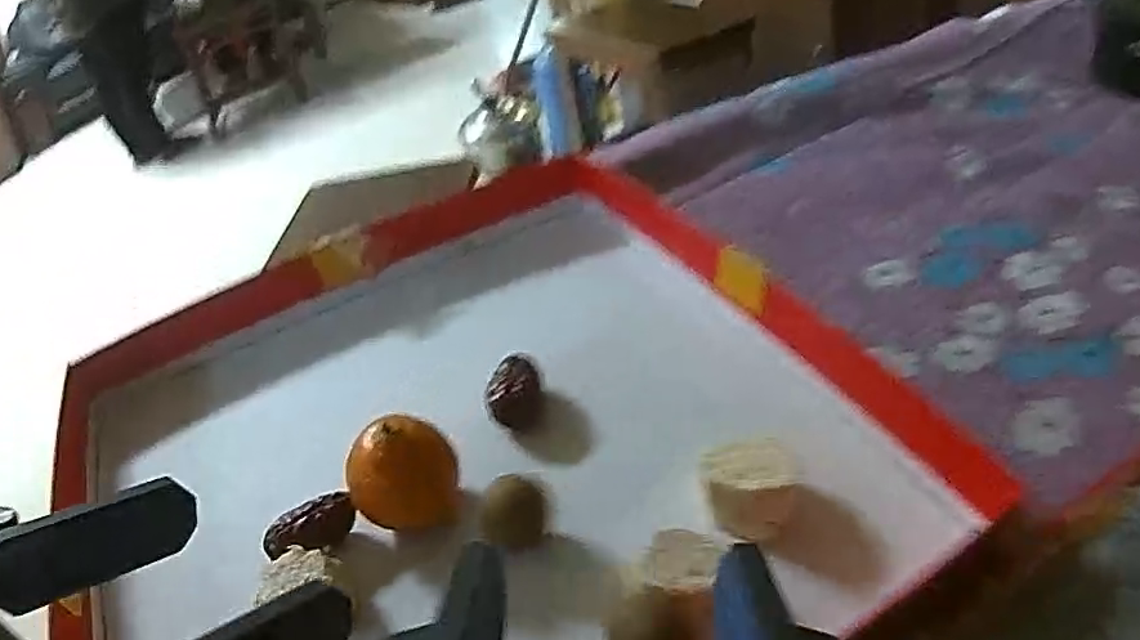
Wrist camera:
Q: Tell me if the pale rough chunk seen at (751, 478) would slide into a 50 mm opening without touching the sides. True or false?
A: True
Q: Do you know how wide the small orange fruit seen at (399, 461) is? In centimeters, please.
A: 3.3 cm
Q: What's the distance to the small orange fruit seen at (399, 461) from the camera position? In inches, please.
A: 8.6 in
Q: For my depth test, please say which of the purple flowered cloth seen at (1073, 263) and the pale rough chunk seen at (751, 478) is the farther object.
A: The purple flowered cloth
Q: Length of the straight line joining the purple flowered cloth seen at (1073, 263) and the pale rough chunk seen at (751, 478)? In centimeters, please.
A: 19.2 cm
